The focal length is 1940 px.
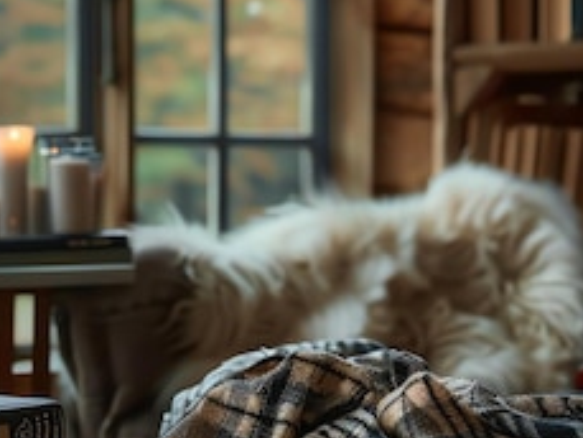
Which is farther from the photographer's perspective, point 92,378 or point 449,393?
point 92,378

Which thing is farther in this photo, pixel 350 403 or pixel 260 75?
pixel 260 75

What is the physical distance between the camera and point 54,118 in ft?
12.5

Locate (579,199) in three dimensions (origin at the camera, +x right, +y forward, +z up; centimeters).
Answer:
(55, 381, 4)

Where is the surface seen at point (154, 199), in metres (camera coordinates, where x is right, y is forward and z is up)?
(-0.28, 3.94, 0.04)

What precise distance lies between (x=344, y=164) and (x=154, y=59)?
1.69 ft

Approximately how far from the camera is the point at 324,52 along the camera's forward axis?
421 centimetres

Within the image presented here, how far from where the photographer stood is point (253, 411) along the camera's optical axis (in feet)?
5.20

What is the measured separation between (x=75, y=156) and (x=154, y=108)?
841 mm

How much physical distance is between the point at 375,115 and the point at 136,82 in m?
0.57

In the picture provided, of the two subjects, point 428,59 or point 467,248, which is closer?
point 467,248

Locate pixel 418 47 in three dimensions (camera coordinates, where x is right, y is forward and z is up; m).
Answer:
(0.27, 4.17, 0.37)

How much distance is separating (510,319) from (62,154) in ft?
2.74

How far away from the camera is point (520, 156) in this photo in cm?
382

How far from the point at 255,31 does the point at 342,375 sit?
8.31ft

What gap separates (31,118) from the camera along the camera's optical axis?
148 inches

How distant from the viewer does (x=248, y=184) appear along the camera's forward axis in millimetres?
4085

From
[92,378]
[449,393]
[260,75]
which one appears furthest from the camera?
[260,75]

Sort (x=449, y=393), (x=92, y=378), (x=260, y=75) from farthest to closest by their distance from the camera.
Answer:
1. (x=260, y=75)
2. (x=92, y=378)
3. (x=449, y=393)

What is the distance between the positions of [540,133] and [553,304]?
55cm

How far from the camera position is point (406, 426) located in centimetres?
151

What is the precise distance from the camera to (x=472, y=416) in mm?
1508

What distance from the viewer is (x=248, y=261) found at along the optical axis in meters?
3.28
